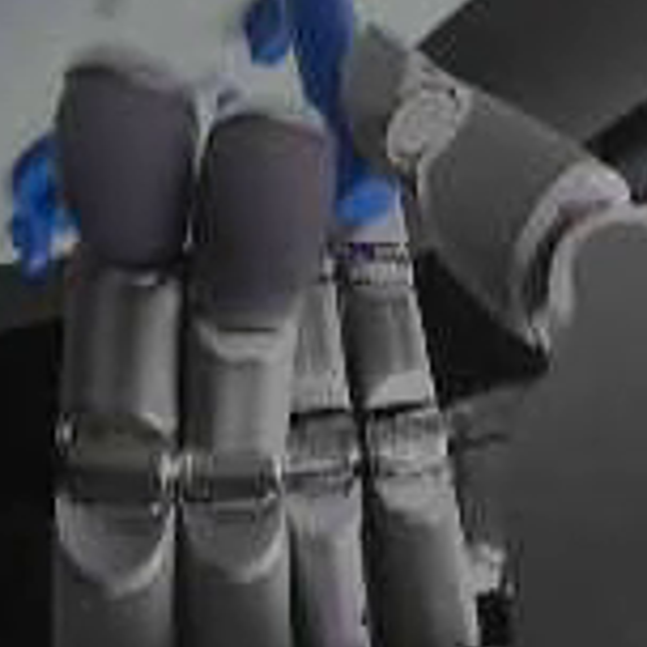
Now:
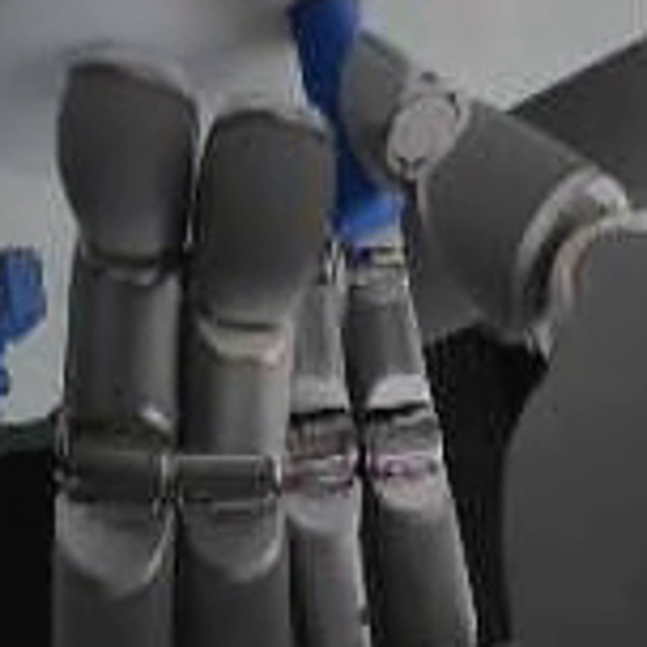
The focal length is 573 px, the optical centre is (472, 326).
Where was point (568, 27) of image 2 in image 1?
out of view
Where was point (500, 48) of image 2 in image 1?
out of view
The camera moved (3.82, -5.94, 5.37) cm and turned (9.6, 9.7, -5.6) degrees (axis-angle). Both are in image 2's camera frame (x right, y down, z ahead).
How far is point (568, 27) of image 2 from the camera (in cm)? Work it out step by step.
Match in image 1: out of view, so can't triangulate
Depth by eye ~ 18.1 cm
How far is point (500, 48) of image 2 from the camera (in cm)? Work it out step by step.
Match in image 1: out of view, so can't triangulate
Depth by eye ~ 17.7 cm
